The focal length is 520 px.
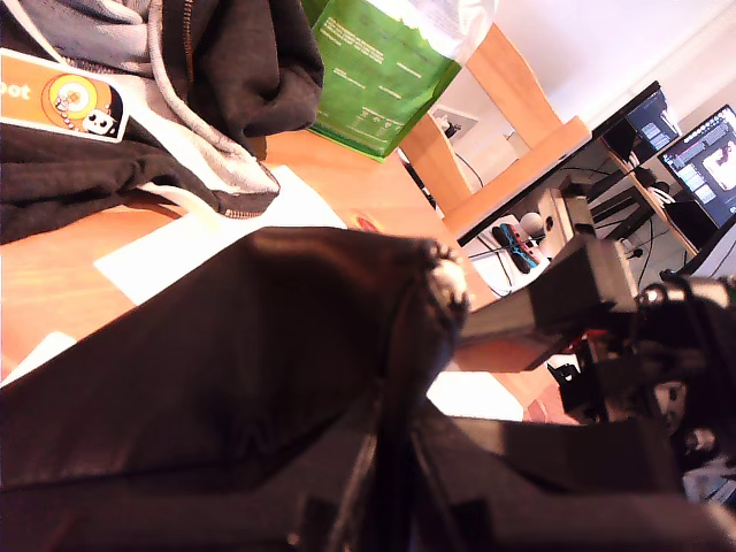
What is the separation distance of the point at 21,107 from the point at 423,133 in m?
0.511

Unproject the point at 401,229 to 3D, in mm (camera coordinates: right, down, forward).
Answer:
(26, -53, 516)

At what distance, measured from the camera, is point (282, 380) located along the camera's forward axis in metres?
0.155

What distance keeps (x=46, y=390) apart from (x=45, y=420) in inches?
0.40

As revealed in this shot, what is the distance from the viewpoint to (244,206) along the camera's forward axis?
0.349 meters

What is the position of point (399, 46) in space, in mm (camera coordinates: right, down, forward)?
(21, -206, 456)

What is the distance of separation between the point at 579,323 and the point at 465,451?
0.304 feet

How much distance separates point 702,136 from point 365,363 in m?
3.105

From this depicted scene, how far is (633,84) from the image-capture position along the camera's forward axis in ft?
6.888

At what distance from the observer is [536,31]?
141.6 centimetres

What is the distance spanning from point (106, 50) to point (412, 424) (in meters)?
0.308

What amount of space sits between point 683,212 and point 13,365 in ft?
10.013

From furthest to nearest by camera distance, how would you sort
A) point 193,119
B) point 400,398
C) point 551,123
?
point 551,123 → point 193,119 → point 400,398

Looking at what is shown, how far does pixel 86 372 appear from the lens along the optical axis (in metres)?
0.181

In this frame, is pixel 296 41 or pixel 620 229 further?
pixel 620 229

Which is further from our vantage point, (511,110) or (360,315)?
(511,110)

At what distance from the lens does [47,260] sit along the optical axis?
9.46 inches

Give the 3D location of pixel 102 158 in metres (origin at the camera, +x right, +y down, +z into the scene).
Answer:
(-0.145, -0.066, 0.278)

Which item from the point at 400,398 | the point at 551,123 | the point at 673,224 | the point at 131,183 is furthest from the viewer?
the point at 673,224

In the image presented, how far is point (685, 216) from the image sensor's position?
8.815 feet

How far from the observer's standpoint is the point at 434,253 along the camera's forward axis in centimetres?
10.0

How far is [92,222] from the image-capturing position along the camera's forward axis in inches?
10.64

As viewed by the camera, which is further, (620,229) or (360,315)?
(620,229)
